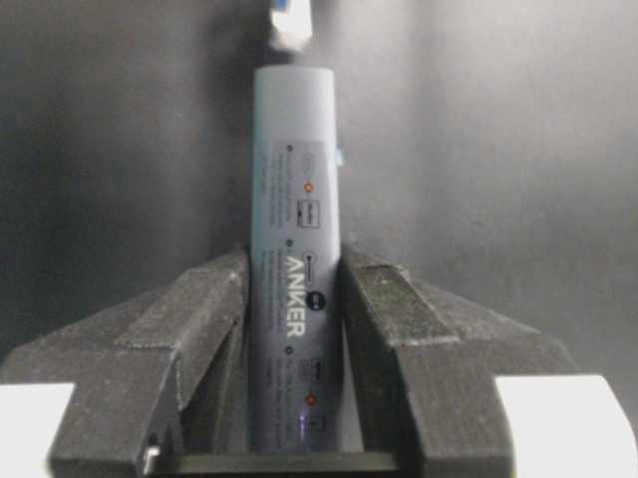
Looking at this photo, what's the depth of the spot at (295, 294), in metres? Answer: 0.148 m
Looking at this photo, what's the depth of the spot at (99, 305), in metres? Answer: 0.198 m
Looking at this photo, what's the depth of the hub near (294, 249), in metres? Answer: 0.150 m
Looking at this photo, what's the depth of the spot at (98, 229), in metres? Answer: 0.208 m
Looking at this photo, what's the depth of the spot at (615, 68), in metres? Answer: 0.252 m
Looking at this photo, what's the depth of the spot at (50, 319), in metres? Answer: 0.196 m
